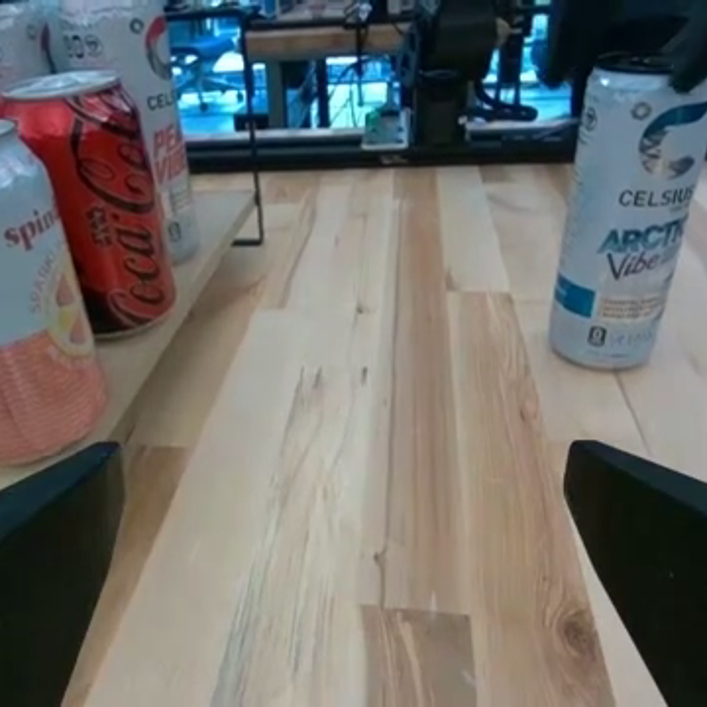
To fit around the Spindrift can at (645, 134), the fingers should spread 0.058 metres.
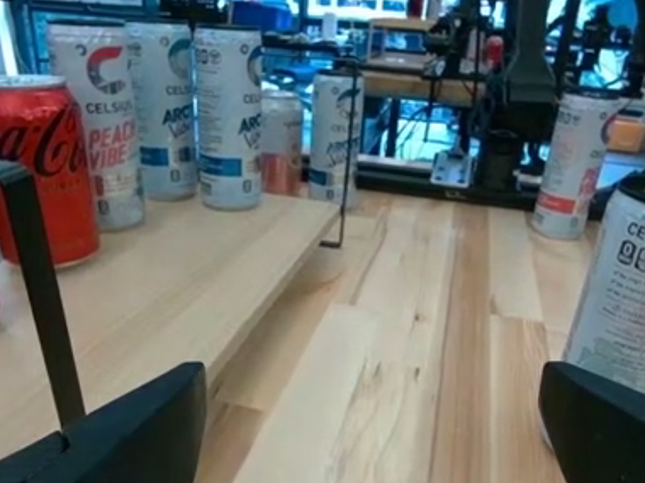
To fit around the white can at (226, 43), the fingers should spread 0.052 metres.
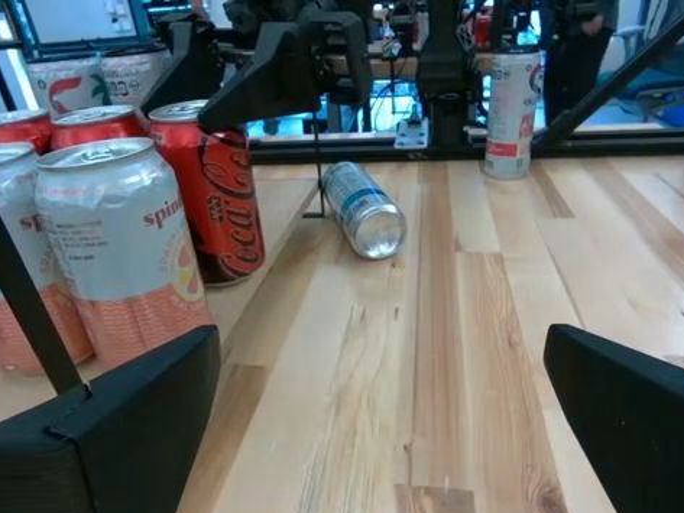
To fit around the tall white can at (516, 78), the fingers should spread 0.057 metres.
